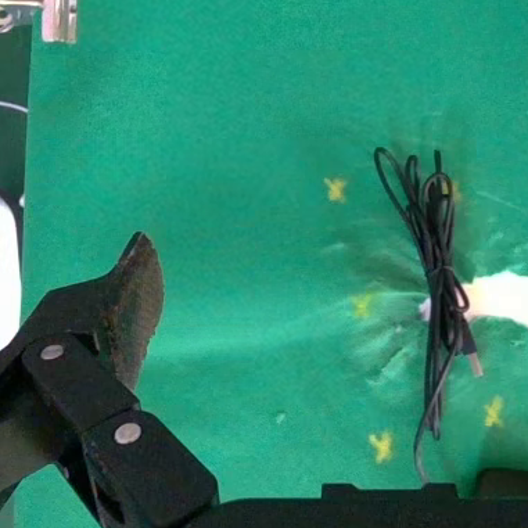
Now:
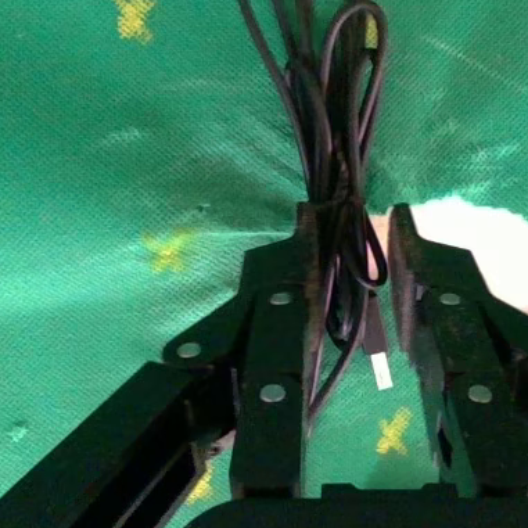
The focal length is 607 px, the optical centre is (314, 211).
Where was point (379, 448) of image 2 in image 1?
[486, 423]
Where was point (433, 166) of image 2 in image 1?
[493, 256]
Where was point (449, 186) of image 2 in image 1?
[503, 266]
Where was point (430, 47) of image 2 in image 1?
[483, 196]
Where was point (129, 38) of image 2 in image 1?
[334, 200]
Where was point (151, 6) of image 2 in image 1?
[344, 184]
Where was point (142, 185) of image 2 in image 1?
[345, 271]
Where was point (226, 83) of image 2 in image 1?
[385, 219]
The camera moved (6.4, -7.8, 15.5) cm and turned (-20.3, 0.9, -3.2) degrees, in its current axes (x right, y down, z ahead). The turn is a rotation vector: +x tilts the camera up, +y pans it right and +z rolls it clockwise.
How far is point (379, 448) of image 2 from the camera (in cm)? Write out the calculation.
Match in image 1: (486, 423)
Lens distortion: small
Without the rotation = (486, 423) rotated by (20.3, -0.9, 3.2) degrees = (461, 208)
Disparity in y = 208 - 448 = -240 px
Pixels from centre = 208 - 211 = -3 px
Depth = (focal length * move down - pixels from centre * move ahead) / disparity = (607 * (-7.8) - (-3) * 15.5) / (-240) = (-4734.6 - (-46.5)) / (-240) = -4688.1 / (-240) = 19.5 cm
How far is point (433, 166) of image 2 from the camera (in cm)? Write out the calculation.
Match in image 1: (493, 256)
Lens distortion: small
Without the rotation = (493, 256) rotated by (20.3, -0.9, 3.2) degrees = (492, 47)
Disparity in y = 47 - 166 = -119 px
Pixels from centre = 47 - 211 = -164 px
Depth = (focal length * move down - pixels from centre * move ahead) / disparity = (607 * (-7.8) - (-164) * 15.5) / (-119) = (-4734.6 - (-2542)) / (-119) = -2192.6 / (-119) = 18.4 cm
